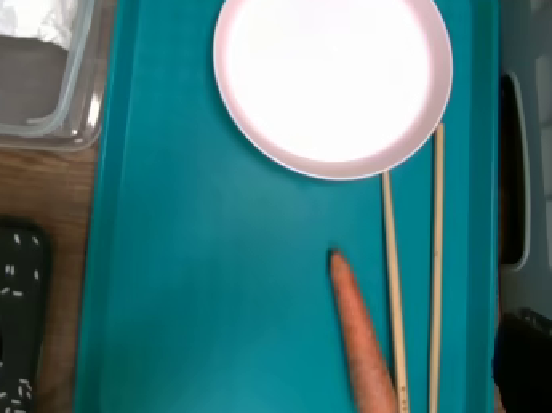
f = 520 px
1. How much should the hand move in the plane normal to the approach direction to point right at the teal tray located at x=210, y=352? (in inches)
Left 1.1 inches, down 8.9 inches.
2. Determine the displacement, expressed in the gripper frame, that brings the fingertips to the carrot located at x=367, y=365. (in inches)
Right 3.2 inches, down 8.9 inches, forward 7.4 inches.
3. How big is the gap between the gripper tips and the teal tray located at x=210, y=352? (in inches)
Approximately 11.9 inches.
